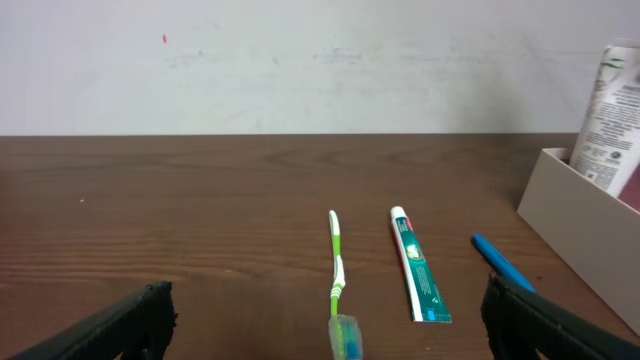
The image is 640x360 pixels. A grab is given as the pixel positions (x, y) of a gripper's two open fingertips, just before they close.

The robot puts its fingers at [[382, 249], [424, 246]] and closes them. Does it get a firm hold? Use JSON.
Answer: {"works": true}

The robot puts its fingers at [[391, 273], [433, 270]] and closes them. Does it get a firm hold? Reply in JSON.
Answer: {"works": true}

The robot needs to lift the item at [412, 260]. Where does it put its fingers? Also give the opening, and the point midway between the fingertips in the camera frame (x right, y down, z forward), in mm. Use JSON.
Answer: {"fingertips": [[388, 260], [427, 258]], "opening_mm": 43, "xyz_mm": [89, 82, 337]}

